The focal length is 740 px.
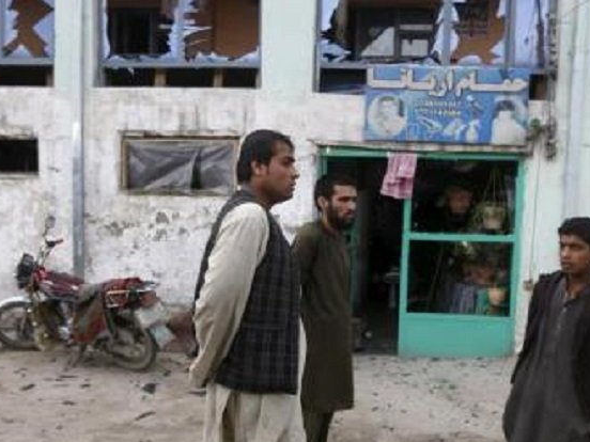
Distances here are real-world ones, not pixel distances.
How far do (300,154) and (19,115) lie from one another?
10.9 ft

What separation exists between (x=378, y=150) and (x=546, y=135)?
1.79 m

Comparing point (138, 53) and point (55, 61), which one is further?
point (138, 53)

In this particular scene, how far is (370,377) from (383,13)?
562 centimetres

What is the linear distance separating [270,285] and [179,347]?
5326mm

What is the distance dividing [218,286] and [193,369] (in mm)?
333

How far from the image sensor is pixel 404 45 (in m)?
10.4

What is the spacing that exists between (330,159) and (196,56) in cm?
201

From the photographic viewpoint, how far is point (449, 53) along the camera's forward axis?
26.5ft

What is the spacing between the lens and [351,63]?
8.24 meters

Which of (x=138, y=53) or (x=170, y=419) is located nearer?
(x=170, y=419)

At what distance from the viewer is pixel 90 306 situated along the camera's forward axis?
7.08 metres

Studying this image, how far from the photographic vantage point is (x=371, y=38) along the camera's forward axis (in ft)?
34.7

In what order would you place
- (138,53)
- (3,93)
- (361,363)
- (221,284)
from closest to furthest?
1. (221,284)
2. (361,363)
3. (3,93)
4. (138,53)

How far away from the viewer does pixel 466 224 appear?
8044mm

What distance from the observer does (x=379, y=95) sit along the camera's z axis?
7844 mm

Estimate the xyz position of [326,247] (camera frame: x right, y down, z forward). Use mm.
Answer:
(167, 136, 3802)

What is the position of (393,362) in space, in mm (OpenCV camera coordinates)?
(1042, 1489, 7622)

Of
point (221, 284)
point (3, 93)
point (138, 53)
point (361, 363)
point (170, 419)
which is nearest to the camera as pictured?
point (221, 284)

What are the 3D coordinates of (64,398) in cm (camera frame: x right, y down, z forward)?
(-189, 148, 629)

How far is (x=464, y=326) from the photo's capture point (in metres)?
7.77

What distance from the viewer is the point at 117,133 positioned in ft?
28.2

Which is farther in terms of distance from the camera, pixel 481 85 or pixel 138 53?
pixel 138 53
